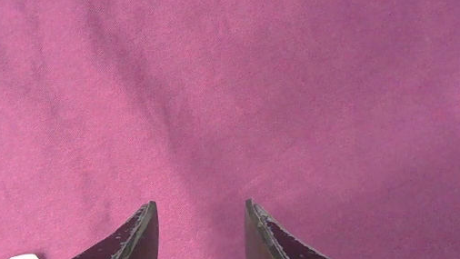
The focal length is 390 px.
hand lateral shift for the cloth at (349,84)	7 cm right.
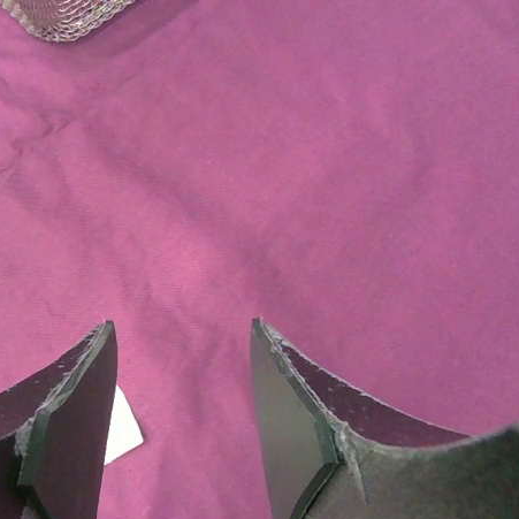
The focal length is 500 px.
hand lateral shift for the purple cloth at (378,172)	12 cm right.
